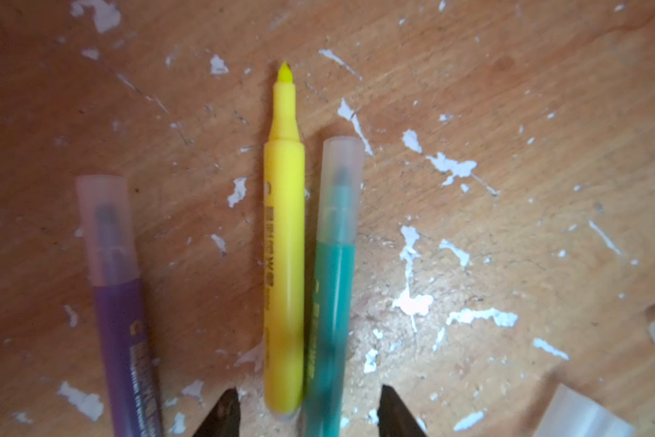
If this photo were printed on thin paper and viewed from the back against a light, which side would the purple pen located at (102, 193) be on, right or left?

right

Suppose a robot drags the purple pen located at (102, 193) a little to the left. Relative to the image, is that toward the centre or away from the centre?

away from the centre

